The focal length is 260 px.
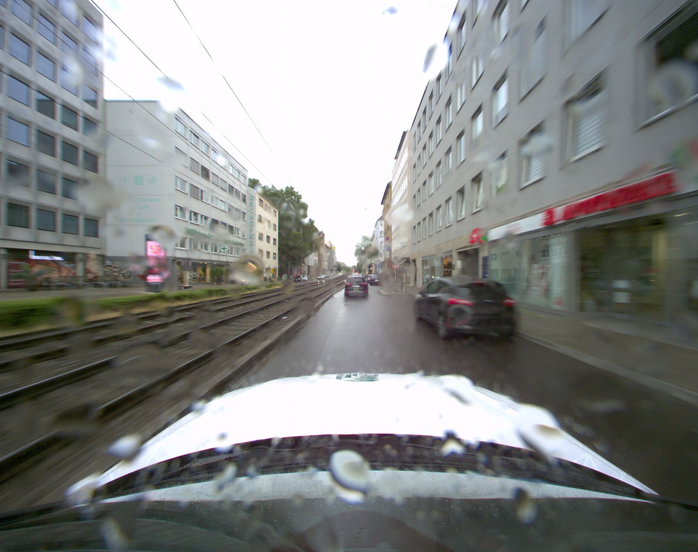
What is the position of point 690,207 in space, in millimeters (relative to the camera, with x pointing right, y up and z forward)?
(6516, 1269, 5054)

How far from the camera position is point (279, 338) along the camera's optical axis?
20.4ft

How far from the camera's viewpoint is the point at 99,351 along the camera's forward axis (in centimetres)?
556

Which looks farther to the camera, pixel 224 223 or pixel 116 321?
pixel 224 223

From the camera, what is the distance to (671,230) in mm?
5118

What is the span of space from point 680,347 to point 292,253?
6720cm

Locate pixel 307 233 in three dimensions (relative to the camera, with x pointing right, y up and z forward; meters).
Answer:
(-11.76, 10.13, 65.83)

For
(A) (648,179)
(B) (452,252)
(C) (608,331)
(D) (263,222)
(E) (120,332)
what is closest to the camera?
(A) (648,179)

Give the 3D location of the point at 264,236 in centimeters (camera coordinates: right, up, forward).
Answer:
(-1779, 740, 5167)

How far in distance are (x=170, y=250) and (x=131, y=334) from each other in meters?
25.9

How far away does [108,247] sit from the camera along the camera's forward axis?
92.5ft

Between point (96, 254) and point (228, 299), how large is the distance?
2221 centimetres

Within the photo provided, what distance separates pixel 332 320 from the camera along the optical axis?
29.5 ft

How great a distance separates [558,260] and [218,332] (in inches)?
415

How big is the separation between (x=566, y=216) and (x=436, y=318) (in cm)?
495

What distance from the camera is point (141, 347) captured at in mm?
5909

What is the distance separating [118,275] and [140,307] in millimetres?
24364

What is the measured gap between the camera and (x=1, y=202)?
19941 mm

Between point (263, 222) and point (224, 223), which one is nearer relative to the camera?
point (224, 223)

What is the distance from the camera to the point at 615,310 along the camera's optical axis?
7.47 metres

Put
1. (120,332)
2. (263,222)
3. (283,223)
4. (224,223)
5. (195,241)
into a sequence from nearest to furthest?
(120,332), (195,241), (224,223), (263,222), (283,223)

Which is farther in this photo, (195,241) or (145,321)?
(195,241)

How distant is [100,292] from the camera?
21298mm
